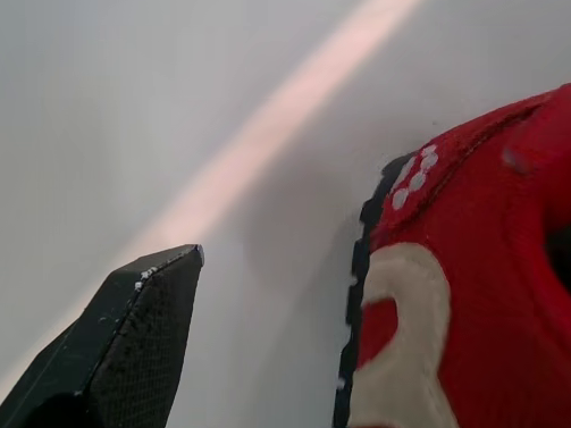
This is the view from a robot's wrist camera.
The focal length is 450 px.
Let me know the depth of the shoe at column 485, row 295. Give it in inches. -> ~2.5 inches
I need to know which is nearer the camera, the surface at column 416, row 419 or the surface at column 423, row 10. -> the surface at column 416, row 419
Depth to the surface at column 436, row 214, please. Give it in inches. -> ~3.1 inches
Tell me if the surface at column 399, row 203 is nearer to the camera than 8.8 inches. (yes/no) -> yes
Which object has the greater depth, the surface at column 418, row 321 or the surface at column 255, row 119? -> the surface at column 255, row 119
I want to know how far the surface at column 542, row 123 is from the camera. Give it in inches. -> ~2.7 inches
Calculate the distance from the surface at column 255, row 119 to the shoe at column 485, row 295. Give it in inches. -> ~3.8 inches
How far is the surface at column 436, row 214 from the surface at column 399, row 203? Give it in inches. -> ~0.6 inches
